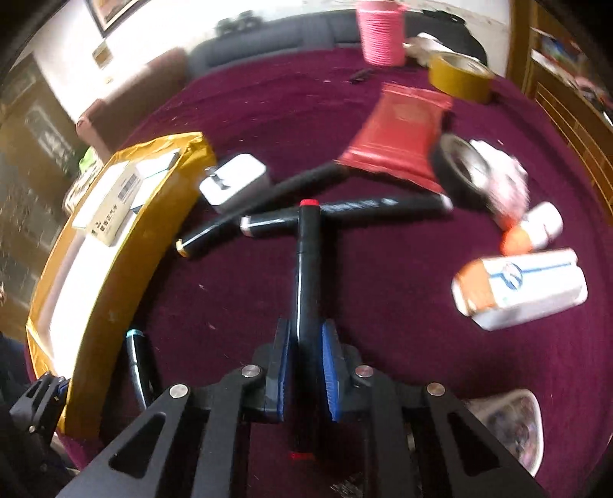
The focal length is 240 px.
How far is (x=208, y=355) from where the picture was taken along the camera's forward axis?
134 millimetres

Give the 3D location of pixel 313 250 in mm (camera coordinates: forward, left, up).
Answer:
(135, -6, 8)

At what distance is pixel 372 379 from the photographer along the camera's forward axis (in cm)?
7.2

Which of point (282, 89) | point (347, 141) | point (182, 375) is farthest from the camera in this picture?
point (282, 89)

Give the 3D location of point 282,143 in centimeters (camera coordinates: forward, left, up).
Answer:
(21.8, 2.1, 12.4)

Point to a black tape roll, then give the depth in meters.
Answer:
(459,172), 0.127 meters

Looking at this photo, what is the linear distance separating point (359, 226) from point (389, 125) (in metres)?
0.10

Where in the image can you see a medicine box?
(521, 290)

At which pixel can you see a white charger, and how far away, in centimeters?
(233, 182), 16.9 centimeters

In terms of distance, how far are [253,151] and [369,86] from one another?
205 millimetres

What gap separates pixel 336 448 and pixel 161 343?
0.14m

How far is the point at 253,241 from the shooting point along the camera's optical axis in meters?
0.17

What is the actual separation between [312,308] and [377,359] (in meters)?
0.05

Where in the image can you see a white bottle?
(536, 229)

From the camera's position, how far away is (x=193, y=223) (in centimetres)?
18.9

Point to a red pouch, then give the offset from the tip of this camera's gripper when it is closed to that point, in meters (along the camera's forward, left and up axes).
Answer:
[394, 134], offset (0.035, -0.075, 0.145)

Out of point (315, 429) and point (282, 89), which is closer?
point (315, 429)

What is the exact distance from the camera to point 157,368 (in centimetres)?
13.5

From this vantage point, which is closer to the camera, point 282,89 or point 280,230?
point 280,230

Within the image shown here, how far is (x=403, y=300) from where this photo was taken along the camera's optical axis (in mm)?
127

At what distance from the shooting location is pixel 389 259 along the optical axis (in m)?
0.14

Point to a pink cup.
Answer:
[381,32]

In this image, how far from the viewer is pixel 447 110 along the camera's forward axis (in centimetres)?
20.5
